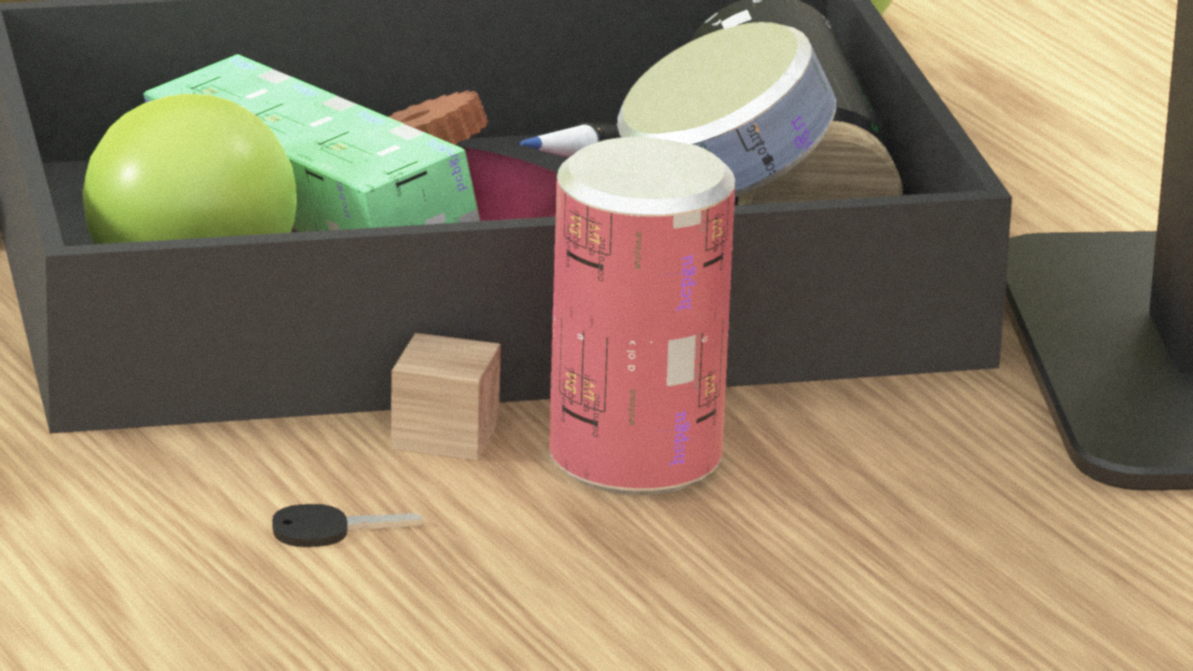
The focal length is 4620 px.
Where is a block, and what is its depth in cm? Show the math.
Location: (445, 396)
Endpoints: (437, 455), (452, 339)
Apparent size = sqrt((452 - 437)**2 + (455 - 339)**2) = 117 px
Real size ~ 4.6 cm
Distance = focal length * real size / apparent size = 4620 * 4.6 / 117 = 181.6 cm
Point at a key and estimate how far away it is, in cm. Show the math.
Location: (328, 524)
Endpoints: (272, 525), (418, 525)
Apparent size = 418 - 272 = 146 px
Real size ~ 5.4 cm
Distance = focal length * real size / apparent size = 4620 * 5.4 / 146 = 170.9 cm
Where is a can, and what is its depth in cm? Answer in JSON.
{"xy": [737, 101], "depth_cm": 183.9}
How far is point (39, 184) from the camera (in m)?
1.802
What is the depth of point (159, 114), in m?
1.809
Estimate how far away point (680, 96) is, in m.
1.864
